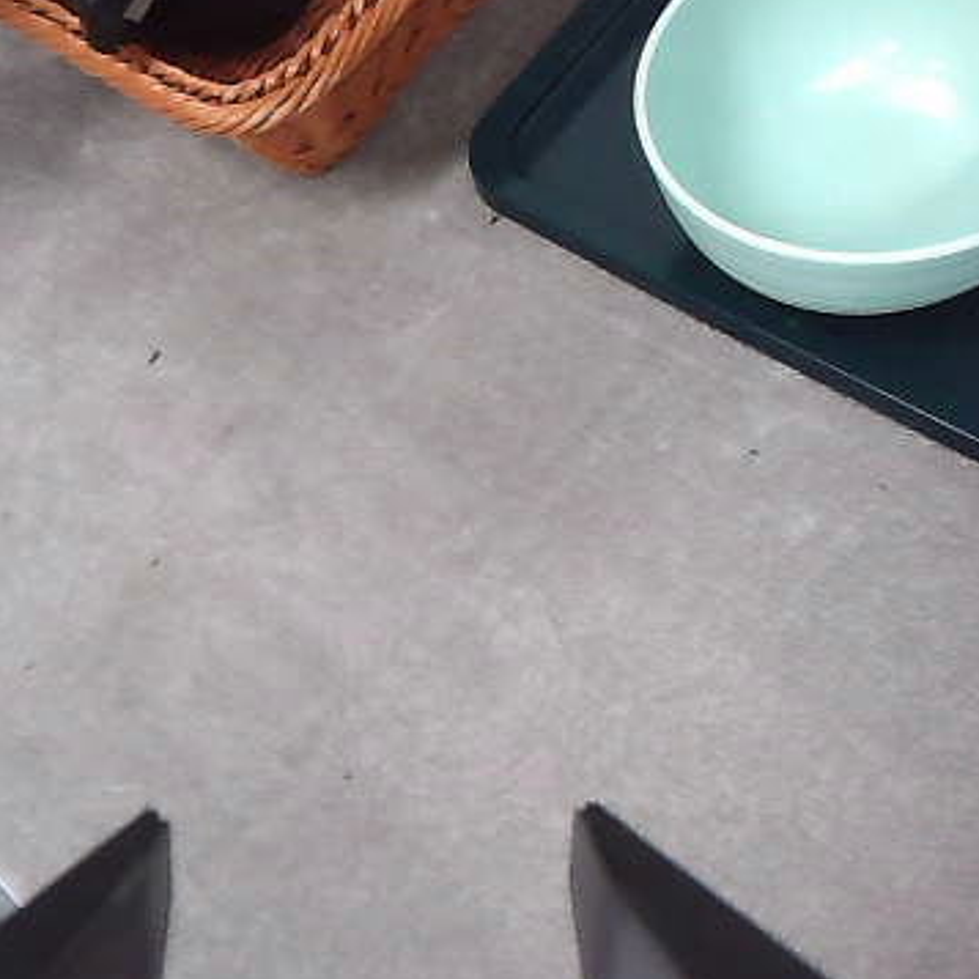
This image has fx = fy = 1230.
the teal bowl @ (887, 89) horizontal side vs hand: Right.
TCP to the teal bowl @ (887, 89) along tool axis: 11 inches.
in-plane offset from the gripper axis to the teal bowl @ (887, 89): 6 inches to the right, 3 inches up.
